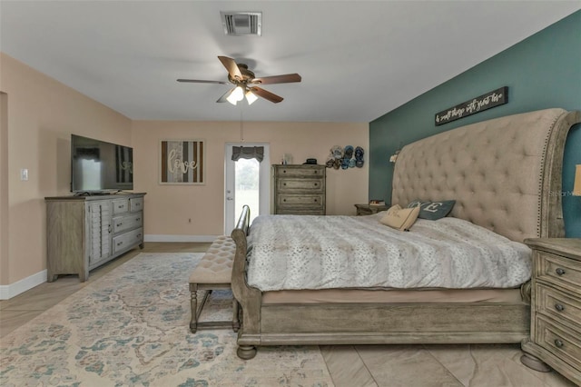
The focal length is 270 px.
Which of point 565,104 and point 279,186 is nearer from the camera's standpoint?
point 565,104

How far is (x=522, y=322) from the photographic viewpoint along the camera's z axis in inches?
72.1

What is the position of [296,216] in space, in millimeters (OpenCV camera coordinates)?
(77, 303, 3477)

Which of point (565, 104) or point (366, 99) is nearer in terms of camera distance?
point (565, 104)

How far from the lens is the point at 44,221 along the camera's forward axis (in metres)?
3.13

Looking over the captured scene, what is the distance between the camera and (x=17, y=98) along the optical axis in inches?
110

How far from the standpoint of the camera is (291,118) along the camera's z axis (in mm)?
5105

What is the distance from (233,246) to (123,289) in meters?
1.38

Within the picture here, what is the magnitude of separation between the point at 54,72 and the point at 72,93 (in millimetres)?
596

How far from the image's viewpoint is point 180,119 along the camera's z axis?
5230mm

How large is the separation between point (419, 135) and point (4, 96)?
4.79 metres

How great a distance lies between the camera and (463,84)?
112 inches

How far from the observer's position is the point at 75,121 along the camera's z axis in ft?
12.1

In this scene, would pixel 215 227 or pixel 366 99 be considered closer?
pixel 366 99

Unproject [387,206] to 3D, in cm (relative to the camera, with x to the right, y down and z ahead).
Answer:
(159, 22, 436)

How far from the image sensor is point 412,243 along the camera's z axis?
188cm

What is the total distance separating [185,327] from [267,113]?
11.9ft

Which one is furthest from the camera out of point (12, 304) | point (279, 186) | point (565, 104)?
point (279, 186)

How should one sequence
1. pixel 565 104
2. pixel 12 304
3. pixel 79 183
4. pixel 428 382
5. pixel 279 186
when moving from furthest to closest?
pixel 279 186 → pixel 79 183 → pixel 12 304 → pixel 565 104 → pixel 428 382

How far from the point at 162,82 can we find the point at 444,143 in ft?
11.1

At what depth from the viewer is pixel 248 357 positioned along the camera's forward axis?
1780 mm

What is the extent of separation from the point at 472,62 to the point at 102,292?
4.52 meters

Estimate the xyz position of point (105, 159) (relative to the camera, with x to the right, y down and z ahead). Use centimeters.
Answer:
(-268, -49, 386)
